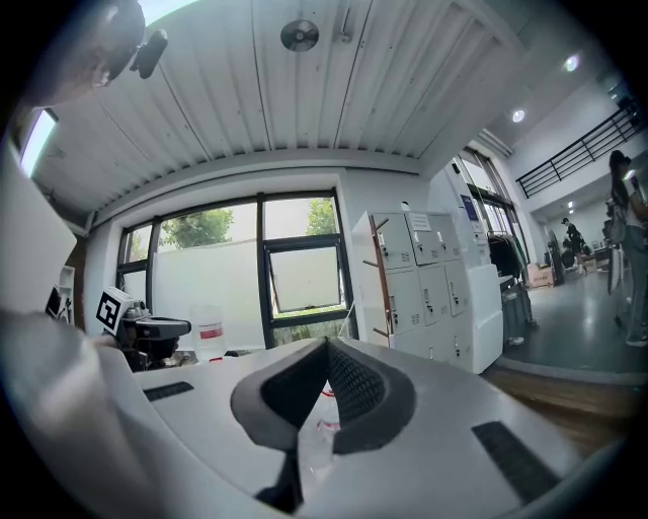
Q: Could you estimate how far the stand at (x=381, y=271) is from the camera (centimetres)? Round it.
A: The depth is 84 centimetres.
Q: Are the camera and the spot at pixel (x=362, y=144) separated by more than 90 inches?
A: No
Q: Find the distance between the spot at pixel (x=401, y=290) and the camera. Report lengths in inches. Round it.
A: Roughly 40 inches.
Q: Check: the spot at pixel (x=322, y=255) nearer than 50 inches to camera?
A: No
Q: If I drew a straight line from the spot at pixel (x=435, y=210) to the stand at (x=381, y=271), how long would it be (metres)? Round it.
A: I get 1.79 metres.
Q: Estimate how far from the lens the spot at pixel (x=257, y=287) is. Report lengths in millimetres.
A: That's 1584 millimetres.
